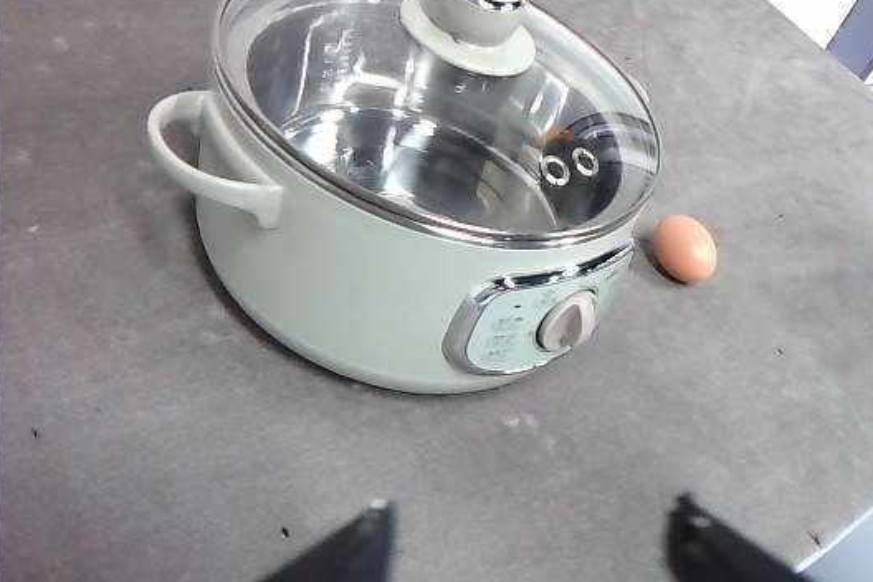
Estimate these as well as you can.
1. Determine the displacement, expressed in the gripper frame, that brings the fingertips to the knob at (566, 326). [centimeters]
1.8 cm right, then 4.3 cm down, then 26.3 cm forward
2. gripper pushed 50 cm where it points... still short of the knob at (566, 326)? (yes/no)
no
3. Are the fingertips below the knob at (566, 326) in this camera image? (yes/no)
yes
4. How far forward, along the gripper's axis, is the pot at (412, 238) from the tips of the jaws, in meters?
0.213 m
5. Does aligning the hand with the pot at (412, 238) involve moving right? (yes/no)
no
